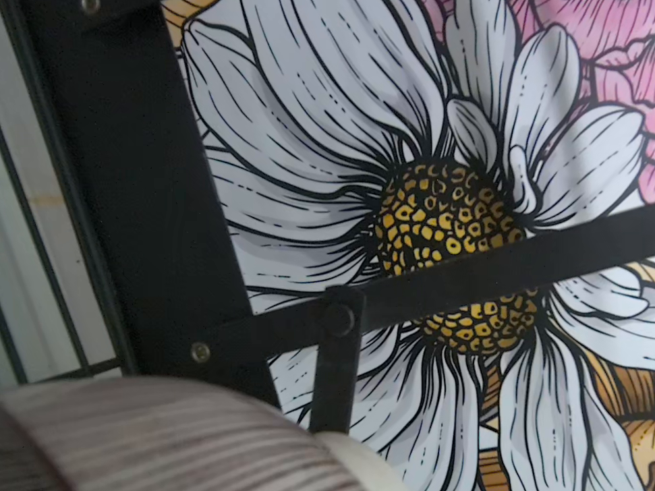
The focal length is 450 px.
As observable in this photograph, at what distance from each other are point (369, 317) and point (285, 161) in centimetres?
15.4

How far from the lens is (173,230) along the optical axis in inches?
5.89

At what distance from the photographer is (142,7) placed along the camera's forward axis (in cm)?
14.8

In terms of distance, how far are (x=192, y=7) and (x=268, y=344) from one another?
0.20 meters

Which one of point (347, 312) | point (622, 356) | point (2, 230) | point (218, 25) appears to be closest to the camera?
point (347, 312)

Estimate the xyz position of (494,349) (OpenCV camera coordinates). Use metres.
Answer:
(0.090, 0.053, 0.229)

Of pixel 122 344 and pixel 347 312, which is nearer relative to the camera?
pixel 347 312

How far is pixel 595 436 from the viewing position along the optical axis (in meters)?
0.21

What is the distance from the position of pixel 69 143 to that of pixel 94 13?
3.5cm

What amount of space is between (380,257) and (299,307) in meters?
0.12

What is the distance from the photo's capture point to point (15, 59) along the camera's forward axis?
0.540 ft

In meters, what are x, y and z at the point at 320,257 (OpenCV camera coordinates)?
(-0.002, 0.008, 0.258)

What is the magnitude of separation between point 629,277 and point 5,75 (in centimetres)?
25.5

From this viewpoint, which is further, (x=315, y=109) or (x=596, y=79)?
(x=315, y=109)

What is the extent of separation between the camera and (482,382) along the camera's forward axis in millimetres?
232

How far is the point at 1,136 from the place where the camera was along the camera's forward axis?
0.511ft

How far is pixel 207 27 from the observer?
27.1cm

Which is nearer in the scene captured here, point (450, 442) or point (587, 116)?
point (587, 116)

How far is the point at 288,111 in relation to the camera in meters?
0.26

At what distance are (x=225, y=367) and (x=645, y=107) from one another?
0.21m

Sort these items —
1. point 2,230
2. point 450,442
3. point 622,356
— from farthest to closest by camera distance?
point 450,442, point 622,356, point 2,230

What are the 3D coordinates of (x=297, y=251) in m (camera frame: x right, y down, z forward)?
(-0.015, 0.005, 0.263)

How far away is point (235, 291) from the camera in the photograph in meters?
0.14
